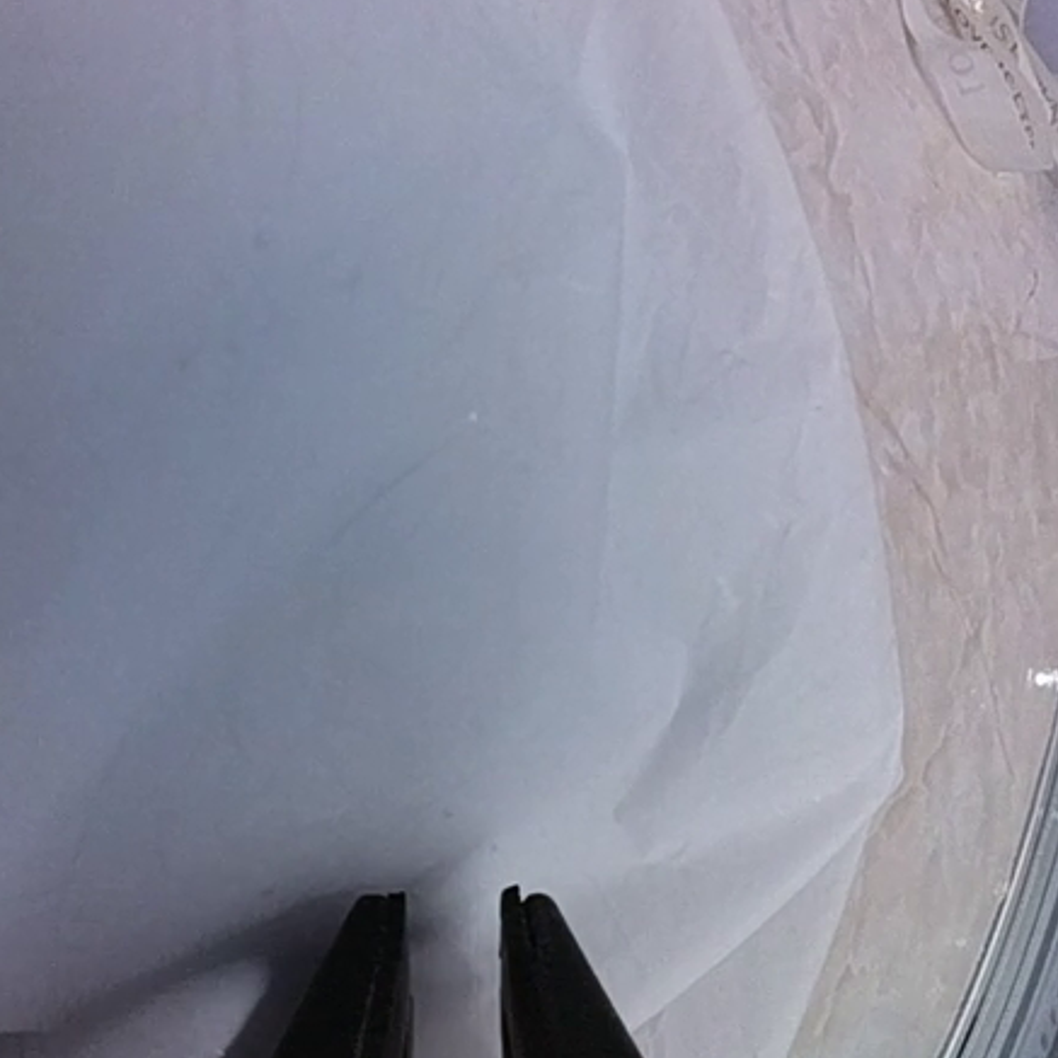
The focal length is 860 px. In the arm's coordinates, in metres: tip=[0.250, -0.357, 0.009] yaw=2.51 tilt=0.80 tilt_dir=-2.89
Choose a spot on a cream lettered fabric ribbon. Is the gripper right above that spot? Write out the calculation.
Cream lettered fabric ribbon: at (1015, 122)
Where the gripper would land: (424, 915)
Gap right in the picture ≈ 0.266 m
Gap up in the picture ≈ 0.216 m
Picture right, in the arm's axes = (cos(yaw), sin(yaw)) = (cos(2.51), sin(2.51)) = (-0.807, 0.590)
Picture up, in the arm's axes = (-sin(yaw), cos(yaw)) = (-0.590, -0.807)
Move = gap right · picture right + gap up · picture up = 0.266 · (-0.807, 0.590) + 0.216 · (-0.590, -0.807) = (-0.342, -0.017) m
Goal = tip + move = (0.250, -0.357) + (-0.342, -0.017) = (-0.092, -0.374) m
Distance to move = √((-0.342)² + (-0.017)²) = 0.342 m
Lined up (within 0.02 m)? 0.342 ≥ 0.02, so no
